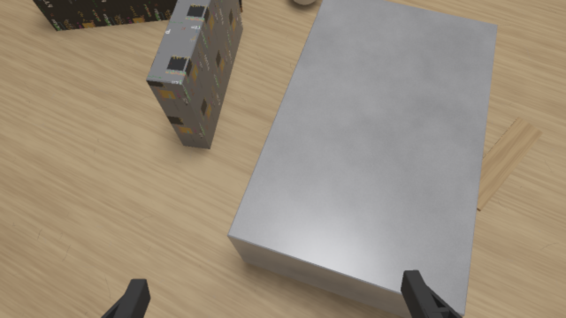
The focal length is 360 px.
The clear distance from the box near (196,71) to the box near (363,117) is 7.0cm.
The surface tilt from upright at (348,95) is 90°.
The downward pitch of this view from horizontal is 64°.
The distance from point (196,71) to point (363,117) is 13.5cm.
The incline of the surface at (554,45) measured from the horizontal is 0°.
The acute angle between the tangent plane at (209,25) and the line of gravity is 0°.
